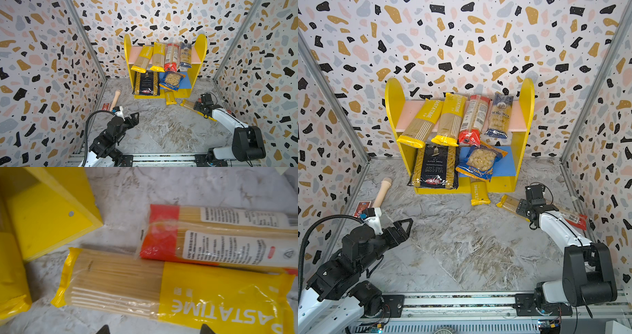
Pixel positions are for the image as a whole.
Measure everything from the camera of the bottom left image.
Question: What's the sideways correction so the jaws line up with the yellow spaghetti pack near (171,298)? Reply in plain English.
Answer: The side-to-side move that centers the gripper on the yellow spaghetti pack near (171,298) is 2 centimeters right.

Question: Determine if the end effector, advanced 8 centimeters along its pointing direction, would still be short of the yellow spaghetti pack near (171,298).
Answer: No.

